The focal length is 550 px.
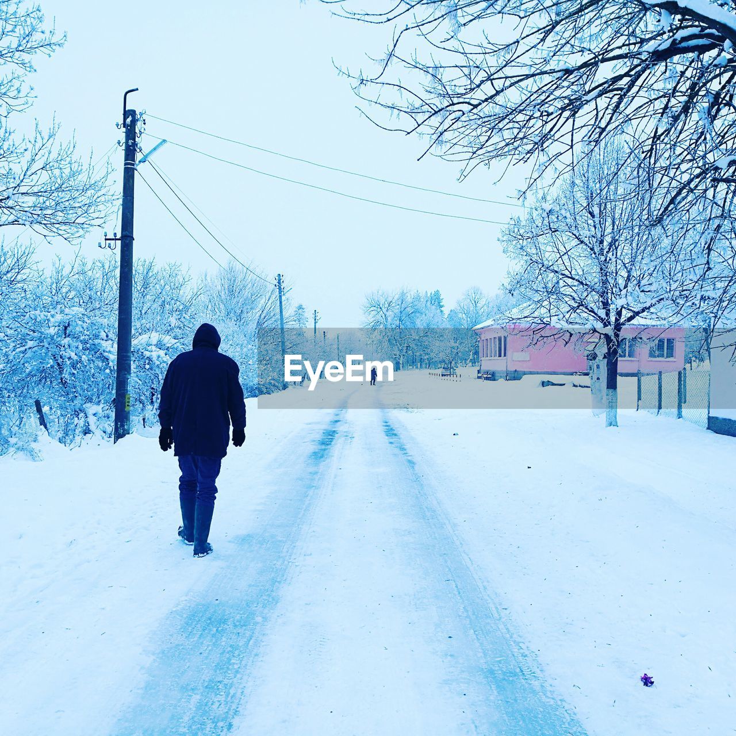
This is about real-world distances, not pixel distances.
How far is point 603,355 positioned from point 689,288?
6.72 metres

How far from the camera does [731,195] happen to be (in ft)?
17.1

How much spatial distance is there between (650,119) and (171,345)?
13.0m

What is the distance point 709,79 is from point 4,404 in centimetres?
1482

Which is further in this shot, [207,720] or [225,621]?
[225,621]

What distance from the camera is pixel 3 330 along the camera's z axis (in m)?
12.3

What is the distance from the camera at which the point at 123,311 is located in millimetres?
11203

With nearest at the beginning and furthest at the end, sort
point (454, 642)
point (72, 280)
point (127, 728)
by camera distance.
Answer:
point (127, 728)
point (454, 642)
point (72, 280)

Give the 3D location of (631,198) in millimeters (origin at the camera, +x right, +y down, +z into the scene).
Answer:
(2619, -1682, 5434)

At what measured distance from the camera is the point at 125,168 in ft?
37.4

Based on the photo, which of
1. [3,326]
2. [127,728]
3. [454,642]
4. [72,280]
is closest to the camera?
[127,728]

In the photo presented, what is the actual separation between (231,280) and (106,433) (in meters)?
28.6

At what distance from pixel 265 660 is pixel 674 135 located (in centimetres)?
581

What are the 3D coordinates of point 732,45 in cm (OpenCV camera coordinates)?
(282, -250, 423)

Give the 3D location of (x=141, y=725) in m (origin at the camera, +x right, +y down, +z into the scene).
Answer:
(-1.09, 1.72, 2.63)

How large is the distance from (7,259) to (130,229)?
2776mm

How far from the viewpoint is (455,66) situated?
419 centimetres

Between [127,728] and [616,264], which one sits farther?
[616,264]

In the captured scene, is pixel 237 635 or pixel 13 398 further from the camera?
pixel 13 398

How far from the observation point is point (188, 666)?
3.16m

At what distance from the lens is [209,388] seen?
5113mm

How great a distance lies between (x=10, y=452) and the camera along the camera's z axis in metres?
10.4

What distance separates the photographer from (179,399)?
512cm
